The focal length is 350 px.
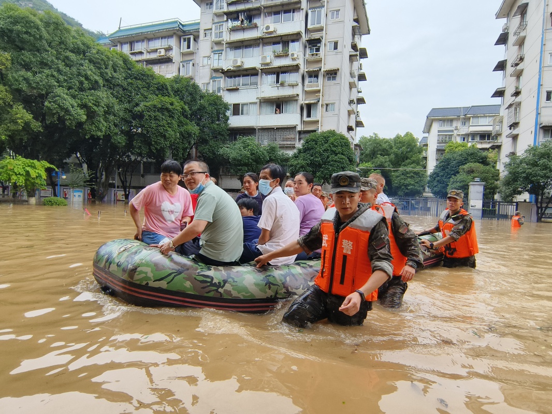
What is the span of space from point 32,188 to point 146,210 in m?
18.6

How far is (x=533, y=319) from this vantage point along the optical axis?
12.5 ft

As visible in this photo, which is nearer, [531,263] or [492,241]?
[531,263]

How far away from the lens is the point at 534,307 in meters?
4.31

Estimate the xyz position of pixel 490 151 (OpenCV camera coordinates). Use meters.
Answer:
(26.82, -6.95, 43.22)

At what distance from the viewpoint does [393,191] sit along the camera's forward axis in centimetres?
4553

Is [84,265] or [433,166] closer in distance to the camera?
[84,265]

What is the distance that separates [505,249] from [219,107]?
82.8 ft

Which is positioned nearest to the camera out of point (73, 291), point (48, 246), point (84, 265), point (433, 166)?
point (73, 291)

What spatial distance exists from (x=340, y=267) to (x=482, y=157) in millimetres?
41255

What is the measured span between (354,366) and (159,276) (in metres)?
2.15

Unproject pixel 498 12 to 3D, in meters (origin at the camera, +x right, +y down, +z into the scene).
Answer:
(20.90, -18.23, 32.44)

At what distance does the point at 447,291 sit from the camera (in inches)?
197

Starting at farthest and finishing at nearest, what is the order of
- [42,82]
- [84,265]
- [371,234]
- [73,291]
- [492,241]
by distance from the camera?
1. [42,82]
2. [492,241]
3. [84,265]
4. [73,291]
5. [371,234]

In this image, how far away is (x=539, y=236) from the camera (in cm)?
1396

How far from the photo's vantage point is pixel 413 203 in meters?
29.3

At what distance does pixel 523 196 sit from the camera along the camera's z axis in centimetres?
2742

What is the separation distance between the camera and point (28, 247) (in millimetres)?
6832

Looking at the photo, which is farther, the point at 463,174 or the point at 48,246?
the point at 463,174

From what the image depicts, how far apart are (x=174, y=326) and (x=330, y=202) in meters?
7.46

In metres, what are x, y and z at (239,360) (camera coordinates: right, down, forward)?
(-0.27, 1.12, 2.53)

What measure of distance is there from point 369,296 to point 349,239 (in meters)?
0.57

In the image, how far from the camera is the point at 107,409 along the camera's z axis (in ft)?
6.36
